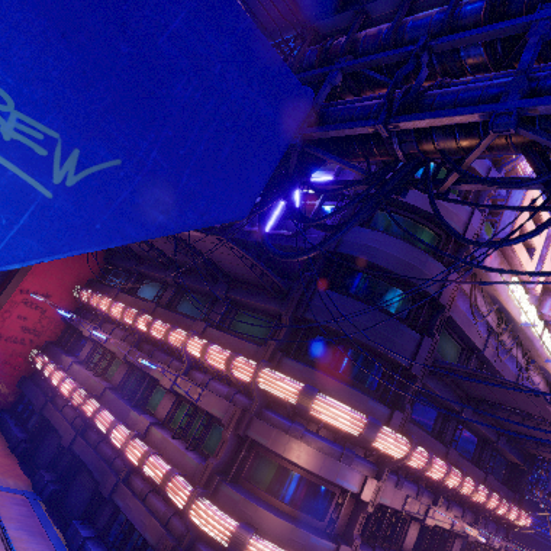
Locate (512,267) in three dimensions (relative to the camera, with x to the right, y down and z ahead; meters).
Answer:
(10.48, -0.38, 19.55)

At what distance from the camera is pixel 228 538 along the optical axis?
15.1 meters

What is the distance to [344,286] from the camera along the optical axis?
18774mm

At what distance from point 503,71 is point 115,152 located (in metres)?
7.74

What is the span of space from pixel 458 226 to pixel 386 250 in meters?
3.45

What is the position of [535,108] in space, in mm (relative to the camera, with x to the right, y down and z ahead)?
(4024, -2592, 6673)

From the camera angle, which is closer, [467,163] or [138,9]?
[138,9]

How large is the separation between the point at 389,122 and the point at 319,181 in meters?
4.01

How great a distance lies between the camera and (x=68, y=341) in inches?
1240

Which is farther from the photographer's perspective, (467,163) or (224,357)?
(224,357)

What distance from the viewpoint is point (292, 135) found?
26.8 ft

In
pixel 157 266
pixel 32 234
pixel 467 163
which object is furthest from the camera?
pixel 157 266

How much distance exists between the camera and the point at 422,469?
17412 mm

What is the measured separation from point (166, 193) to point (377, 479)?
1402 cm

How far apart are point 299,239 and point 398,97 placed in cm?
1189

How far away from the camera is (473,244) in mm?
7654

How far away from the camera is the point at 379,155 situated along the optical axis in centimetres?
1016

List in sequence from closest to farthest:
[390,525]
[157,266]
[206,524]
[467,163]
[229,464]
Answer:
[467,163] < [206,524] < [229,464] < [390,525] < [157,266]

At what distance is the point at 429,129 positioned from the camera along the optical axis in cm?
873

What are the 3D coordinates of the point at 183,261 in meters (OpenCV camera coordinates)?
(-4.68, -0.81, 24.75)

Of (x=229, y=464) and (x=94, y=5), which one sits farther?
(x=229, y=464)

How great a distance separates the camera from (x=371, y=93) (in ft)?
40.5

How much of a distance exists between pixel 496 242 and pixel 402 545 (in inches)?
672
